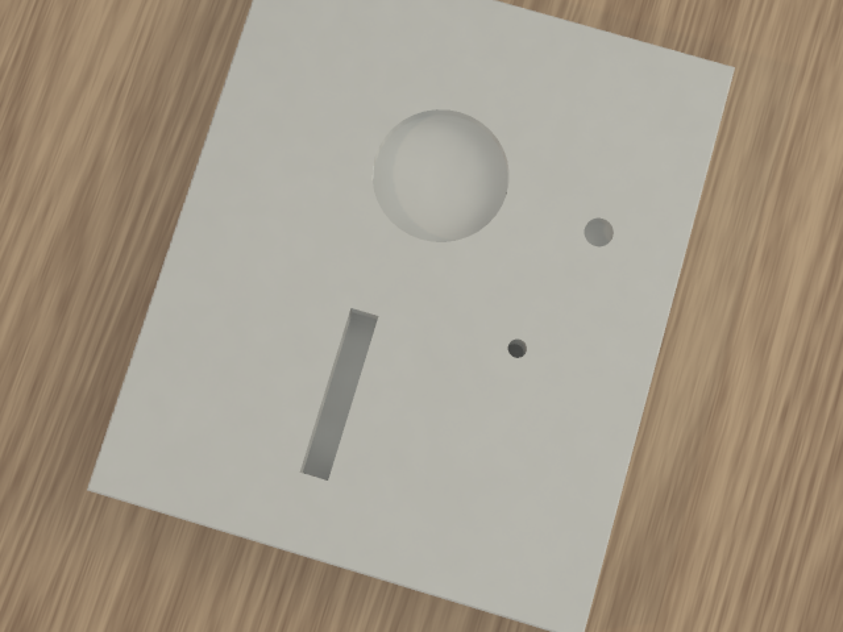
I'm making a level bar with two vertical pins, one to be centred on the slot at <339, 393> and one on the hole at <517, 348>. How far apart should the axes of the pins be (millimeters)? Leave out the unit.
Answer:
48
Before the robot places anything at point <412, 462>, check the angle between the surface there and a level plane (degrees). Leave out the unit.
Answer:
0
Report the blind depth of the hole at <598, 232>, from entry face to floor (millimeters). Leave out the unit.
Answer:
4
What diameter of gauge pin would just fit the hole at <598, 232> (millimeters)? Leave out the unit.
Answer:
8
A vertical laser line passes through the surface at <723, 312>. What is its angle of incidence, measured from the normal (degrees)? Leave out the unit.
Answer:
0
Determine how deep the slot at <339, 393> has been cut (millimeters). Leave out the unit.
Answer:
7
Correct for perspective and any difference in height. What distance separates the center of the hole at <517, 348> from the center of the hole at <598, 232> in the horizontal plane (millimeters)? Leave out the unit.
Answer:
38
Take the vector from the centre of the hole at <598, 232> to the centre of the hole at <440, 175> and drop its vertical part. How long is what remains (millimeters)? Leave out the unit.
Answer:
45
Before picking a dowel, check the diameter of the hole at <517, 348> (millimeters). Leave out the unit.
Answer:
5
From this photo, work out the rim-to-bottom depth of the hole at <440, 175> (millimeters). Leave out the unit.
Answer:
4
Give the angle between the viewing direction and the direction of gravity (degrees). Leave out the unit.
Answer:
9
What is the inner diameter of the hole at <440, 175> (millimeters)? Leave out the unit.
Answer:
37
